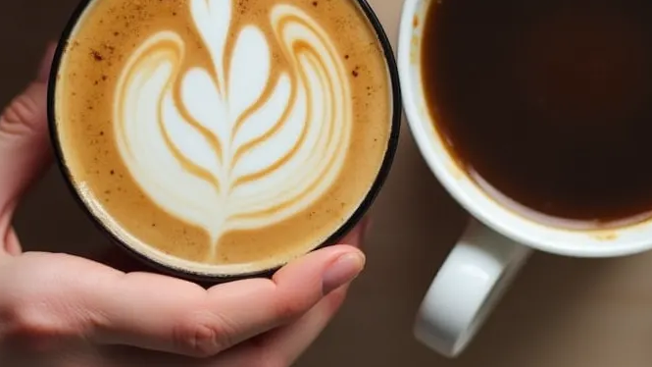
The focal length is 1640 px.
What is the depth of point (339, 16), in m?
0.344
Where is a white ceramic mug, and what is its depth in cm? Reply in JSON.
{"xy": [525, 231], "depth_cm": 35.8}
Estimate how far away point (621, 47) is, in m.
0.384
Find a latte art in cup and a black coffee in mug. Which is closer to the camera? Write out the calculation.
Latte art in cup: pixel (225, 106), depth ≈ 34.3 cm
Black coffee in mug: pixel (593, 57), depth ≈ 38.4 cm
Compare the depths: 34.3 < 38.4
Closer: latte art in cup
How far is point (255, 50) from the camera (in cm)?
34.3
